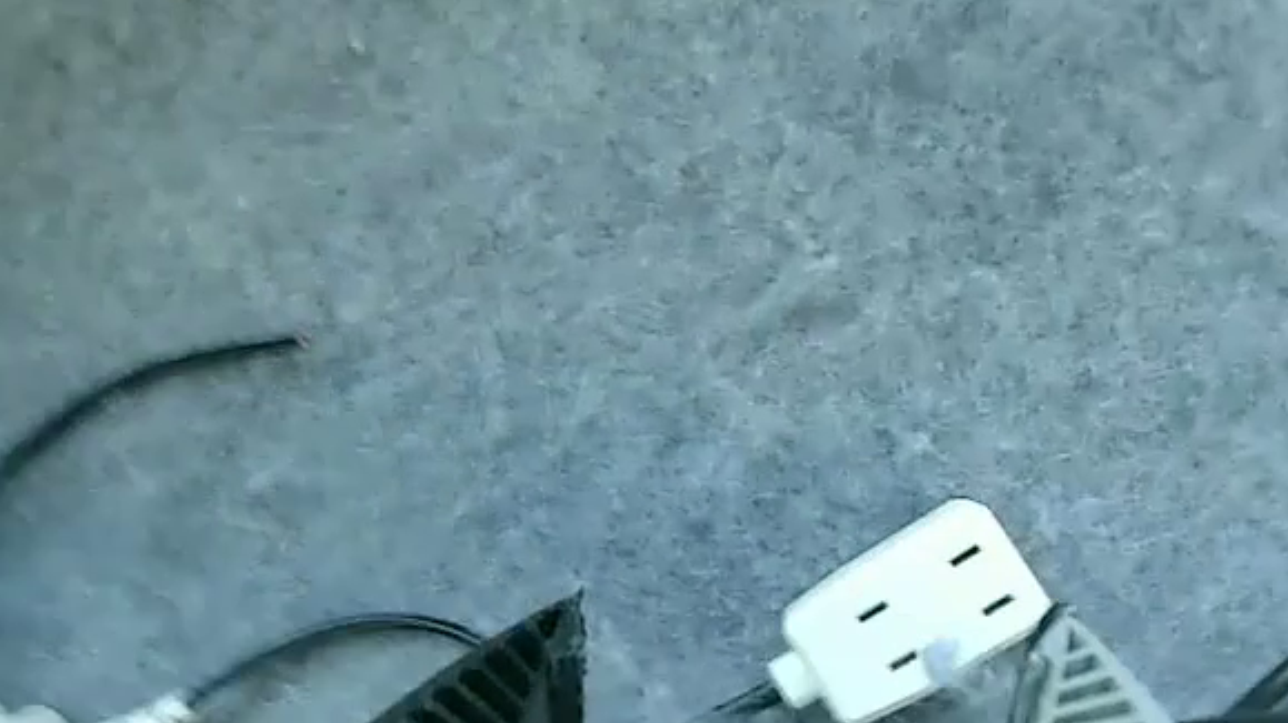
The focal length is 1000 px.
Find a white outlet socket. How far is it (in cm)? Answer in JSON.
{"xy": [910, 612], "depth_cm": 22.2}
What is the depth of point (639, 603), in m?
0.235
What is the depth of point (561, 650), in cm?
12.4
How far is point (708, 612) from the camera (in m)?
0.233
